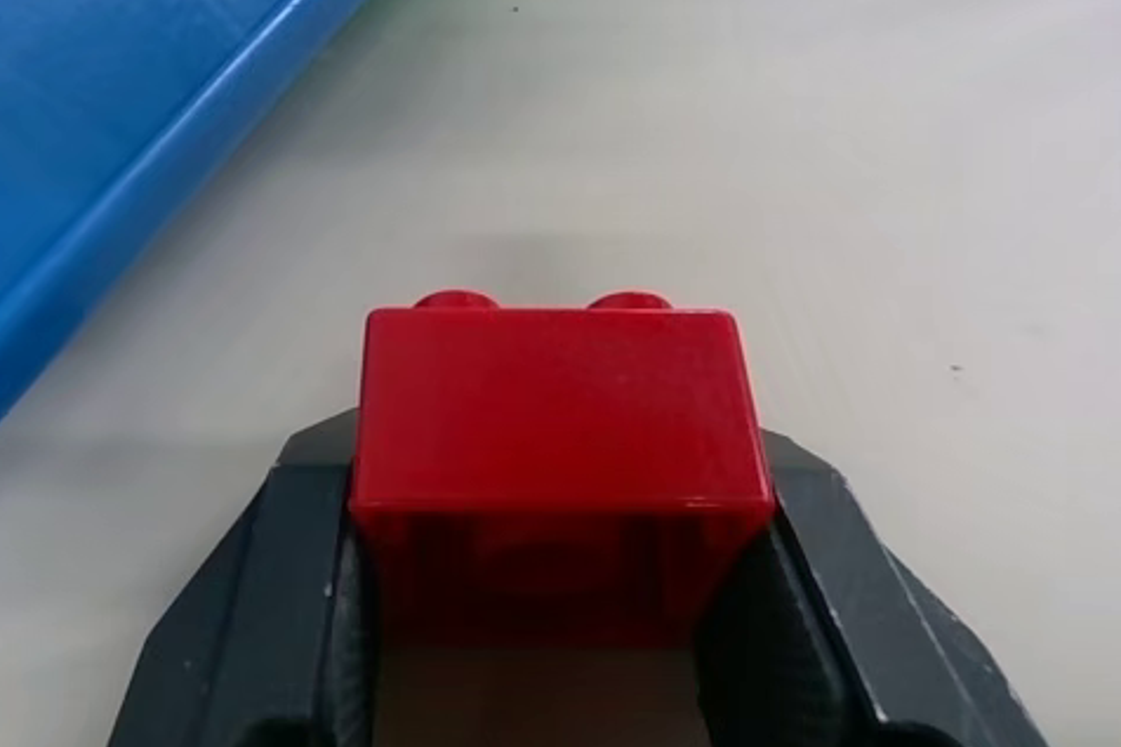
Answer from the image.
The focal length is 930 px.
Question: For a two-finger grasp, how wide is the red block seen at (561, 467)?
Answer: 32 millimetres

